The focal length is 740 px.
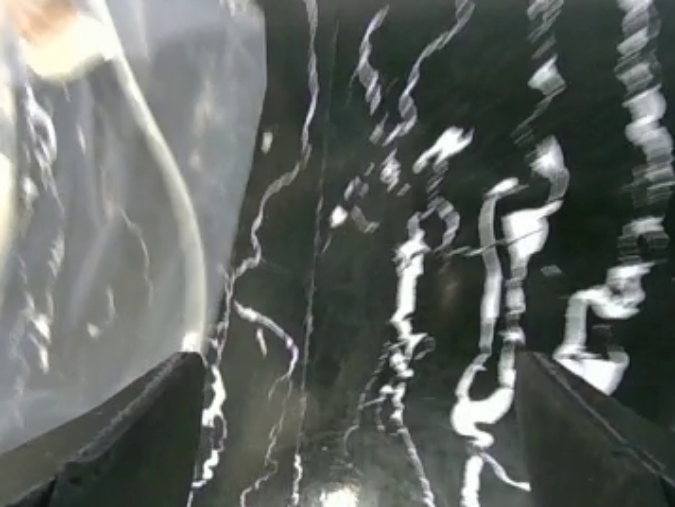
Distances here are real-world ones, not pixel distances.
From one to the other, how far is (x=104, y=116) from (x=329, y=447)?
0.192 meters

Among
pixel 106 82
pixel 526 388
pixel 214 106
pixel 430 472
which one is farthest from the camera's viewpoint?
pixel 106 82

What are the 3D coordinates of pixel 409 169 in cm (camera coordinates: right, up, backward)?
(3.0, 3.5, -31.0)

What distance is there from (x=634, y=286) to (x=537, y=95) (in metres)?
0.084

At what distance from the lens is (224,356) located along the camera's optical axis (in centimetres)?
33.4

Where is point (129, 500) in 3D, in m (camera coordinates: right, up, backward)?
(-0.029, -0.035, -0.104)

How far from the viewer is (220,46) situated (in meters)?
0.346

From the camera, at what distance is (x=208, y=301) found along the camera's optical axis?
13.34 inches

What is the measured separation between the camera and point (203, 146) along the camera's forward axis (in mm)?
345

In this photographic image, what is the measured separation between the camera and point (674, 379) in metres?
0.267

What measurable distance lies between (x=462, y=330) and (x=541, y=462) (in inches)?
6.67

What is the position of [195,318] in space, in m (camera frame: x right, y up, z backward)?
(-0.065, -0.030, -0.341)

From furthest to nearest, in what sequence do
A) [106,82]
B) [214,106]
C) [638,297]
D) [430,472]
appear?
[106,82]
[214,106]
[430,472]
[638,297]

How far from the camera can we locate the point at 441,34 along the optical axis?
30.9cm

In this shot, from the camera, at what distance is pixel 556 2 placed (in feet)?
0.961

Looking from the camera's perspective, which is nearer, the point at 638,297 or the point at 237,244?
the point at 638,297

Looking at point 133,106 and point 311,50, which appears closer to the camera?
point 311,50

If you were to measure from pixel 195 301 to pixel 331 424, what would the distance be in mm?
85

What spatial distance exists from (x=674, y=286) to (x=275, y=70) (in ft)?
0.626

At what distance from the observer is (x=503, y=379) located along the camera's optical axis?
290 millimetres

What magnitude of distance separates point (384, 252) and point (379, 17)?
0.330 feet

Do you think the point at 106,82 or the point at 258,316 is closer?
the point at 258,316

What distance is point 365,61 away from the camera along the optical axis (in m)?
0.320
